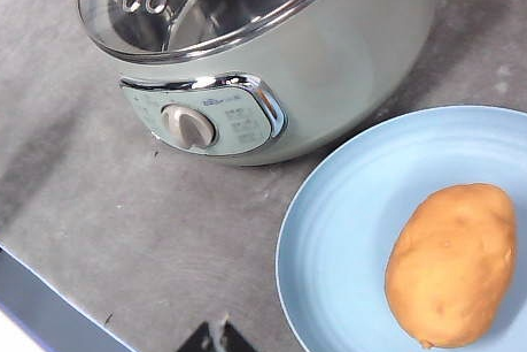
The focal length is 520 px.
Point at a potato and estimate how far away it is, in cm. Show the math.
Location: (450, 268)
Endpoints: (418, 339), (488, 184)
Size in the image = √((488 - 418)² + (339 - 184)²) = 170 px
Real size ≈ 9.1 cm
Distance = focal length · real size / size in the image = 520 · 9.1 / 170 = 27.8 cm
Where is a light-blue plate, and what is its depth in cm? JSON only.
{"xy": [348, 213], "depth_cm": 36.1}
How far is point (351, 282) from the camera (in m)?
0.338
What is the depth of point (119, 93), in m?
0.536
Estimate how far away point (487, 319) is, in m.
0.268
